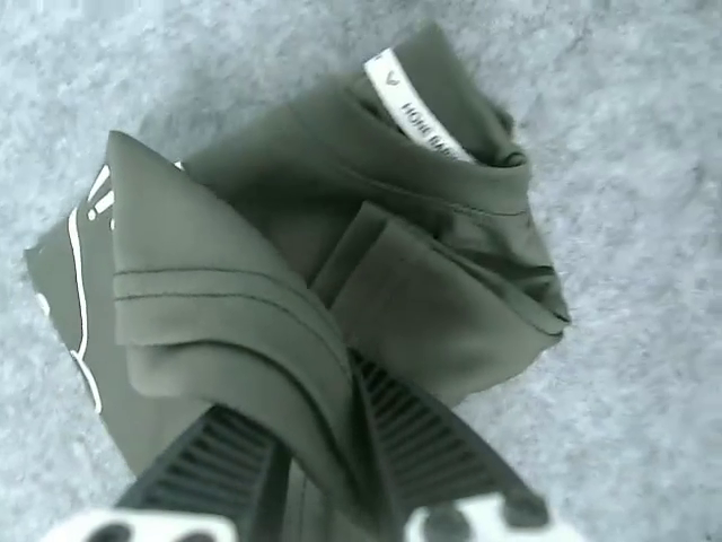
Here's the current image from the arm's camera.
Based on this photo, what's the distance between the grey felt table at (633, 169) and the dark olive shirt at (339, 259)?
Roughly 12.6 cm.
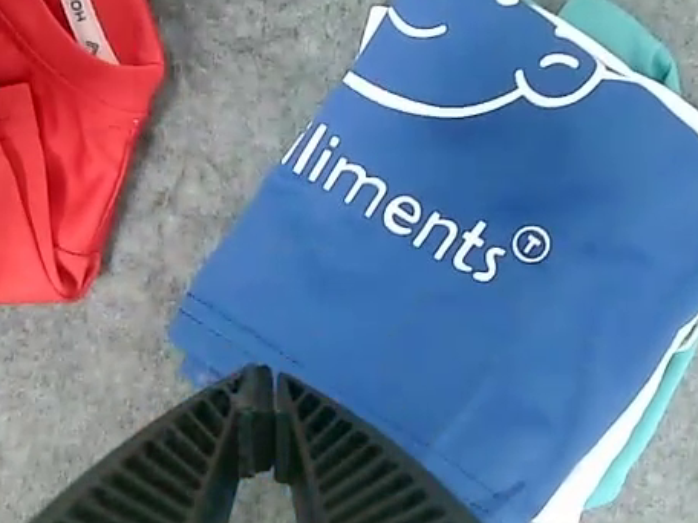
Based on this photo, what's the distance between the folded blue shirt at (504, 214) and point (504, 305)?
Roughly 3.1 cm.
